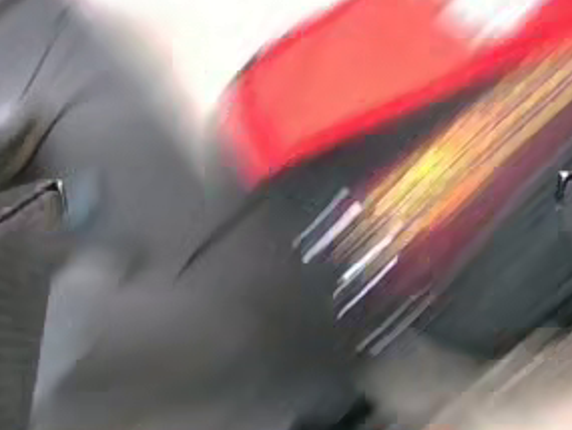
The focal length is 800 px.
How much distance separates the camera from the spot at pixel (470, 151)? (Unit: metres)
0.22
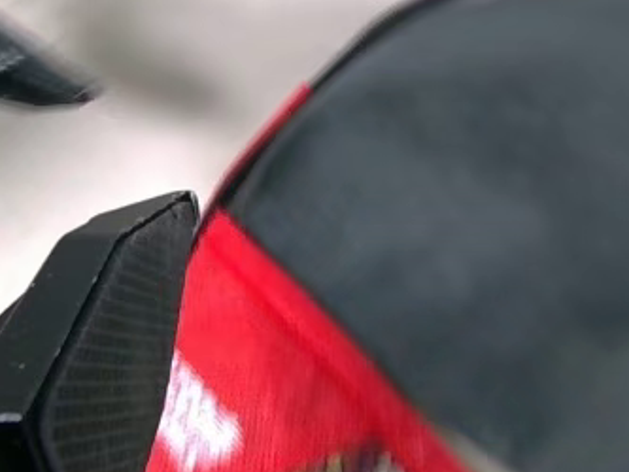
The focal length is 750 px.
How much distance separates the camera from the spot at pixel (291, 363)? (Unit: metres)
0.20
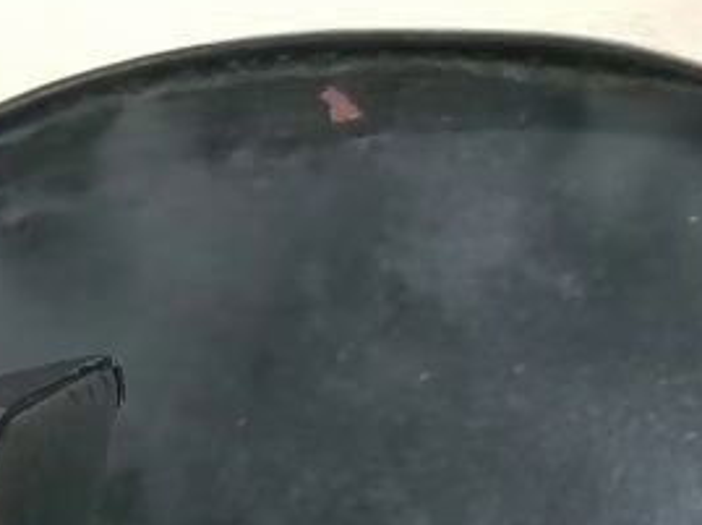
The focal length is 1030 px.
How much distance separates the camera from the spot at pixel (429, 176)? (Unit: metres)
0.13
